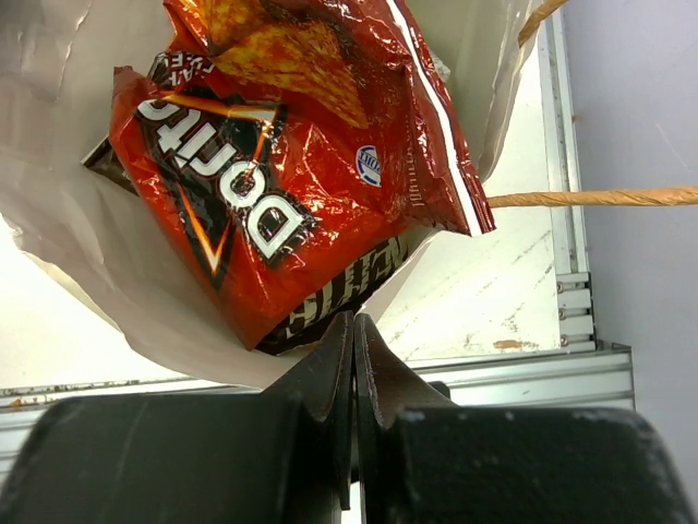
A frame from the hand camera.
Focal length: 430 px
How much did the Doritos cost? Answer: Can't tell from the photo.
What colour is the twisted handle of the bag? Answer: The twisted handle is tan-brown.
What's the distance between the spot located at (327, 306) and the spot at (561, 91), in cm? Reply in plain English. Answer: Best guess: 41.3 centimeters.
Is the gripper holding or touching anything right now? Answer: Its closed fingertips are right by the edge of the bag, but it doesn't appear to be holding anything.
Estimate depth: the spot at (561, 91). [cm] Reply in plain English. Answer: The spot at (561, 91) sits about 47.6 centimeters away.
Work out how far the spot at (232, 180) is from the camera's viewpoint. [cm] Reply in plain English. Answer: I'd say 20.3 centimeters.
